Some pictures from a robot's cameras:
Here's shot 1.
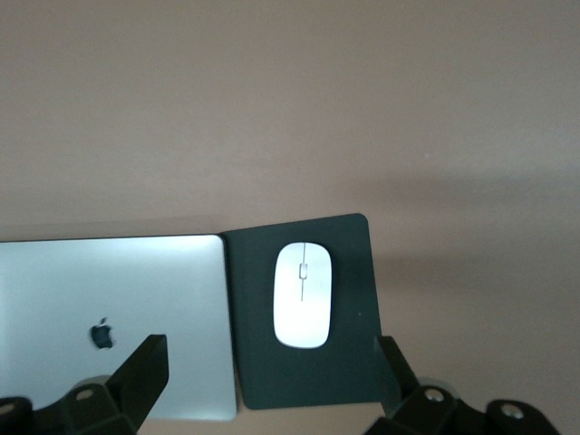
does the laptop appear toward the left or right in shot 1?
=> Left.
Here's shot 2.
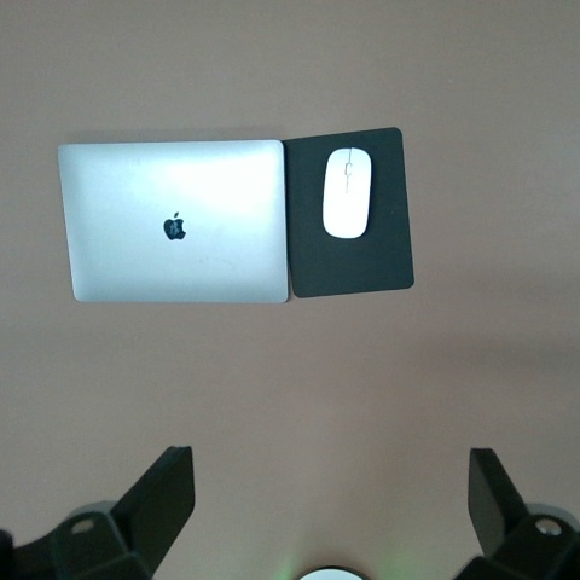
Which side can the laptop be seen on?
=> Left.
